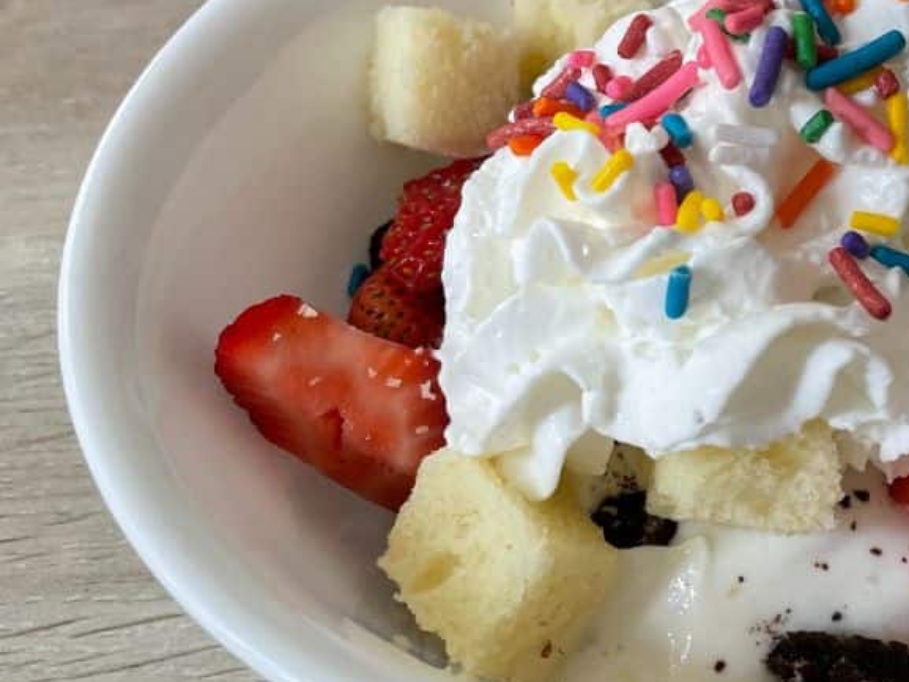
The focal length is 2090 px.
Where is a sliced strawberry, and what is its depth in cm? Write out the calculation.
Position in the image: (334, 396)
Edge pixels: (227, 326), (426, 454)
Apparent size = √((426 − 227)² + (454 − 326)²) = 237 px
Real size ≈ 2.6 cm
Depth = focal length × real size / apparent size = 2090 × 2.6 / 237 = 22.9 cm
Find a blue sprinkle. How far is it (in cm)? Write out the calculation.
Position in the image: (856, 62)
Edge pixels: (807, 84), (903, 38)
Apparent size = √((903 − 807)² + (84 − 38)²) = 106 px
Real size ≈ 1.2 cm
Depth = focal length × real size / apparent size = 2090 × 1.2 / 106 = 23.7 cm
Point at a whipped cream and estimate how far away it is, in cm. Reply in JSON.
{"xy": [756, 274], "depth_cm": 22.3}
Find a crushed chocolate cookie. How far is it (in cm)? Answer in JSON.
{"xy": [851, 674], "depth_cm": 21.7}
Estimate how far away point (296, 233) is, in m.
0.252
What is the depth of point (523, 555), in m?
0.217
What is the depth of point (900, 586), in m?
0.227
